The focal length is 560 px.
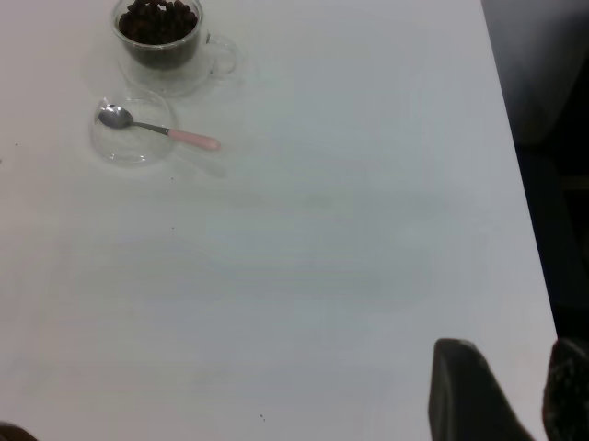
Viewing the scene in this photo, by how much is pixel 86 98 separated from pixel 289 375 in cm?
34.6

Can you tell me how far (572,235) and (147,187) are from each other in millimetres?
714

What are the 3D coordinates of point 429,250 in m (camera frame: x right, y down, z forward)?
(0.127, 0.022, 0.513)

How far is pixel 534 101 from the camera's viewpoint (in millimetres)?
1040

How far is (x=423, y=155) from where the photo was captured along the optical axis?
0.56m

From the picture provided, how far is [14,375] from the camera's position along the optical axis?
442 millimetres

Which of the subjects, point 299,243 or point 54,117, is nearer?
point 299,243

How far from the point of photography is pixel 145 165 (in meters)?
0.54

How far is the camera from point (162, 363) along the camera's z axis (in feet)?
1.49

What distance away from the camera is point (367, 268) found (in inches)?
19.72

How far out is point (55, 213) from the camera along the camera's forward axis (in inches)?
20.11

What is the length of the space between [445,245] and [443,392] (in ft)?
1.40

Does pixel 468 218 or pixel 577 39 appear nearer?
pixel 468 218

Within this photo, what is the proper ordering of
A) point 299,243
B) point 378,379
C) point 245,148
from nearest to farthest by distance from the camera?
point 378,379 → point 299,243 → point 245,148

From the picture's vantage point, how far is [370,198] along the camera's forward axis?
0.54 metres

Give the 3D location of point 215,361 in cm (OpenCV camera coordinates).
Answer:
(-6.0, 11.0, 45.5)

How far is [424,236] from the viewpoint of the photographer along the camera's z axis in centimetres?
51.9

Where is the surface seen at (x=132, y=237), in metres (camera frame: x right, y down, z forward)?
(-0.141, 0.010, 0.504)

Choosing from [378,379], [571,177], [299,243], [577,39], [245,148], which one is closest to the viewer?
[378,379]

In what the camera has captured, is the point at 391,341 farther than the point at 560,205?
No

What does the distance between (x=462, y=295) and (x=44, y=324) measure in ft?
1.16

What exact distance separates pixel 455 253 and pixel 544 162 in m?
0.59

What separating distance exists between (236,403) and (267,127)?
27.3 centimetres
